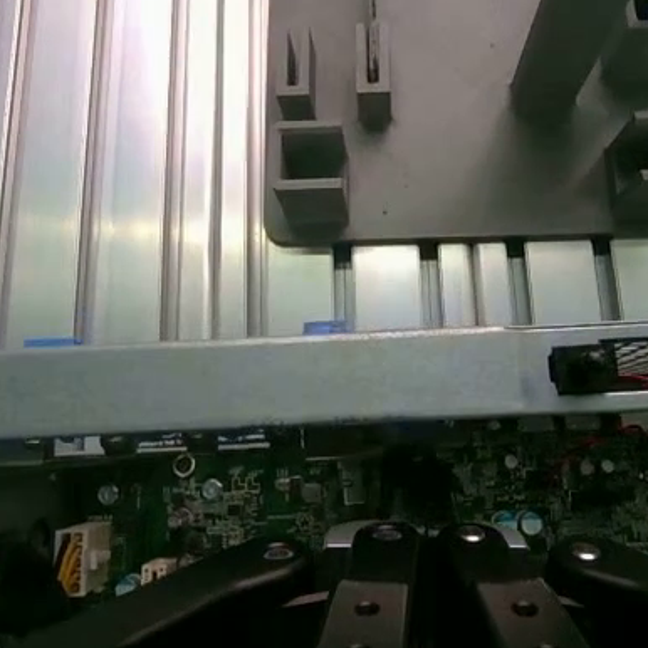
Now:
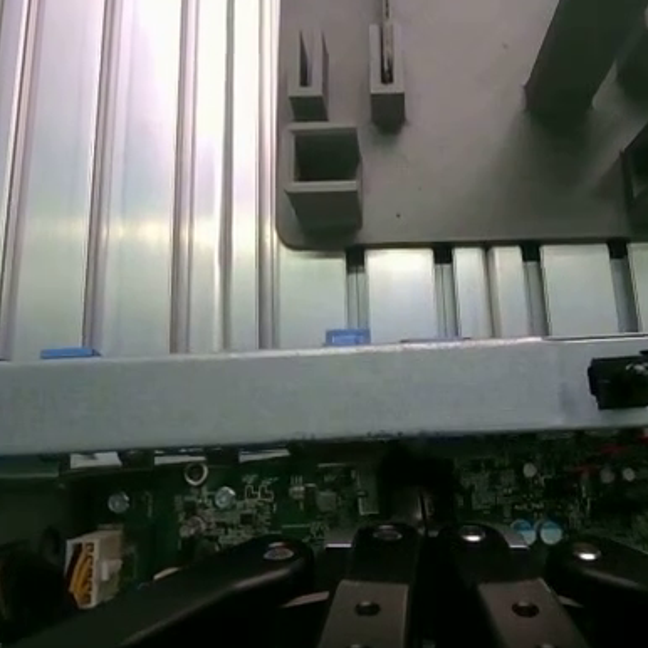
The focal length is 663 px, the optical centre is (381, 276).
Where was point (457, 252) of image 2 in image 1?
[442, 249]
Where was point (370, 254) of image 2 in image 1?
[357, 250]
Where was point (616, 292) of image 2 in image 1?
[600, 288]
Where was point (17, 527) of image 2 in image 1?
[7, 517]
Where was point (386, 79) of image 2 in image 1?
[372, 78]
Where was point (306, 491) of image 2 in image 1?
[291, 482]
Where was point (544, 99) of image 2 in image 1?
[529, 98]
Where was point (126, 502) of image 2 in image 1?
[116, 494]
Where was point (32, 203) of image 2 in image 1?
[24, 201]
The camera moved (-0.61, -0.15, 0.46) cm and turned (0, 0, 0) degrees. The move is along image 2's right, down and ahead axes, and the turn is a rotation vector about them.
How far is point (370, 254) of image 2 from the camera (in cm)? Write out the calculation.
Same point in image 1: (357, 250)
Lens distortion: small
Without the rotation = (357, 250) rotated by (0, 0, 0) degrees = (357, 250)
Disparity in x = 357 − 370 = -13 px
Pixels from centre = 357 − 381 = -24 px
Depth = (focal length × move right − pixels from centre × move ahead) ÷ disparity = (663 × (-0.61) − (-24) × 0.46) ÷ (-13) = (-404.43 − (-11.04)) ÷ (-13) = -393.39 ÷ (-13) = 30.3 cm
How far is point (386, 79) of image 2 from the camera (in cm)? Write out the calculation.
Same point in image 1: (372, 78)
Lens distortion: small
Without the rotation = (372, 78) rotated by (0, 0, 0) degrees = (372, 78)
Disparity in x = 372 − 386 = -14 px
Pixels from centre = 372 − 381 = -9 px
Depth = (focal length × move right − pixels from centre × move ahead) ÷ disparity = (663 × (-0.61) − (-9) × 0.46) ÷ (-14) = (-404.43 − (-4.14)) ÷ (-14) = -400.29 ÷ (-14) = 28.6 cm
